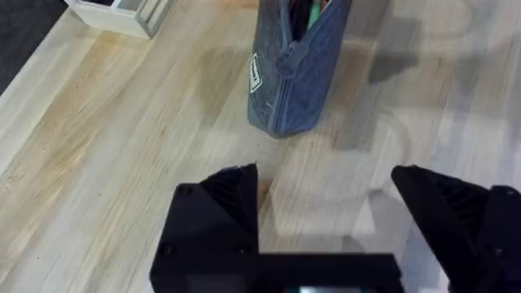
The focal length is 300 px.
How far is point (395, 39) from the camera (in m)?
0.347
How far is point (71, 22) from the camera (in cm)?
44.5
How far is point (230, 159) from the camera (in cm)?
32.7
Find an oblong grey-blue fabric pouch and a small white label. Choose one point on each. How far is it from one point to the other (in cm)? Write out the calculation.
Oblong grey-blue fabric pouch: pixel (291, 64), depth ≈ 25.2 cm
Small white label: pixel (256, 80), depth ≈ 30.3 cm
Gap in the image plane ≈ 3.1 cm
Depth gap = 30.3 − 25.2 = 5.1 cm
Distance = √(gap in the image plane² + depth gap²) = √(3.1² + 5.1²) = 6.0 cm
